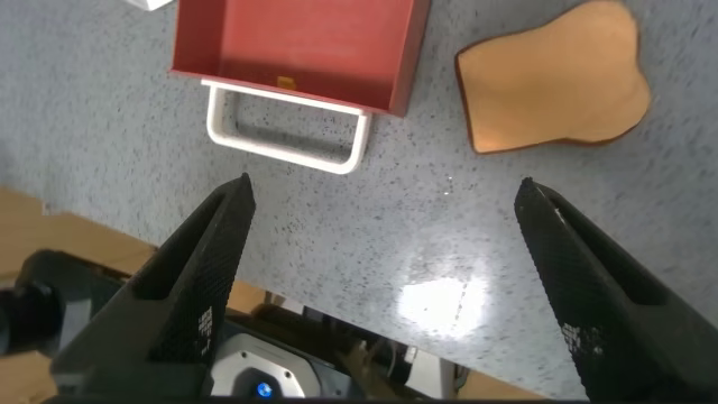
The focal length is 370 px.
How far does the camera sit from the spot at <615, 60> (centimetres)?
24.2 centimetres
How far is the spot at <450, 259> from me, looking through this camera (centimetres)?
31.6 centimetres
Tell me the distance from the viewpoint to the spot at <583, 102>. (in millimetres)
251 millimetres
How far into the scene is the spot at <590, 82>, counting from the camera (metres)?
0.249 metres
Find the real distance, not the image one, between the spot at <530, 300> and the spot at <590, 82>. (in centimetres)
17.2 centimetres
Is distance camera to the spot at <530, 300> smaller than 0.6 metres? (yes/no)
yes
